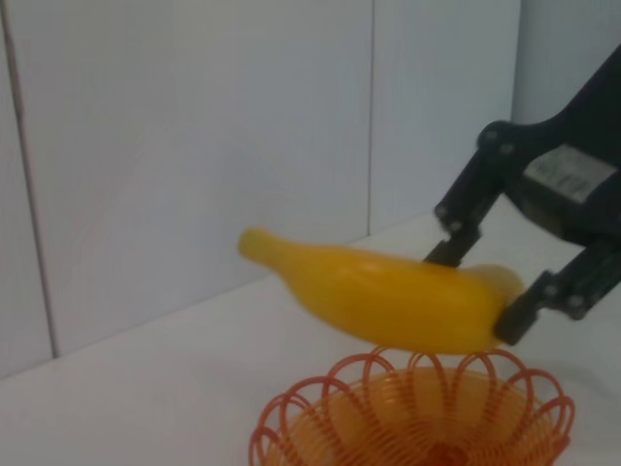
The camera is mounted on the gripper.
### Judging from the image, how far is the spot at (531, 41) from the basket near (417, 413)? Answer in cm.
71 cm.

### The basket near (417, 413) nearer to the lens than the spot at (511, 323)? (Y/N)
N.

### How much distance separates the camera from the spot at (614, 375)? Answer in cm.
41 cm.

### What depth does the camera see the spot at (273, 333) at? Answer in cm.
48 cm.

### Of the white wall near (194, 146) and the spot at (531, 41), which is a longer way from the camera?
The spot at (531, 41).

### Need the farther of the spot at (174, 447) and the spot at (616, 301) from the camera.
The spot at (616, 301).

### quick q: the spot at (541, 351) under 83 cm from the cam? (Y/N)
Y.

